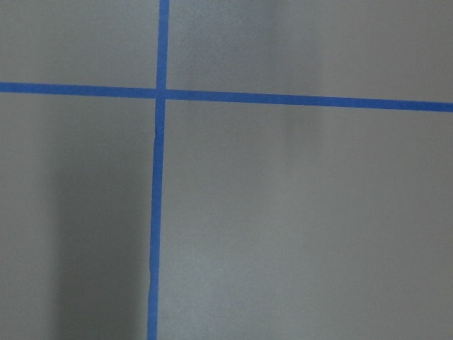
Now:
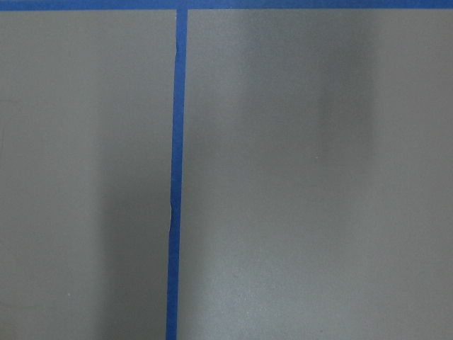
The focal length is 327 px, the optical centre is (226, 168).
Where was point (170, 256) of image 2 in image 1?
[149, 314]
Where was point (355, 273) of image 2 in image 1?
[306, 320]
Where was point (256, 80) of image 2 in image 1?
[224, 160]
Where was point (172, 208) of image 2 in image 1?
[150, 271]
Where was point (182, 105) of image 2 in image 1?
[159, 180]
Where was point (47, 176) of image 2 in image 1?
[31, 245]
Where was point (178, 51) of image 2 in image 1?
[155, 133]
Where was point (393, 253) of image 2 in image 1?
[335, 302]
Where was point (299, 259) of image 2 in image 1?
[260, 311]
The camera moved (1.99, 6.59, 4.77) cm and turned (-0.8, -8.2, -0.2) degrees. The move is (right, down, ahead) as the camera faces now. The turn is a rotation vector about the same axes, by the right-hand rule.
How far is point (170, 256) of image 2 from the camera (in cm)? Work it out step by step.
Match in image 1: (149, 314)
Lens distortion: small
With the camera's turn undone = (149, 314) rotated by (0.8, 8.2, 0.2) degrees = (197, 305)
Disparity in y = 305 - 256 = 49 px
Pixels from centre = 305 - 168 = 137 px
Depth = (focal length × move down - pixels from centre × move ahead) / disparity = (327 × 6.59 - 137 × 4.77) / 49 = (2154.93 - 653.49) / 49 = 1501.44 / 49 = 30.6 cm
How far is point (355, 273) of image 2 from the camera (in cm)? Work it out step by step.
Match in image 1: (306, 320)
Lens distortion: small
With the camera's turn undone = (306, 320) rotated by (0.8, 8.2, 0.2) degrees = (356, 322)
Disparity in y = 322 - 273 = 49 px
Pixels from centre = 322 - 168 = 154 px
Depth = (focal length × move down - pixels from centre × move ahead) / disparity = (327 × 6.59 - 154 × 4.77) / 49 = (2154.93 - 734.58) / 49 = 1420.35 / 49 = 29.0 cm
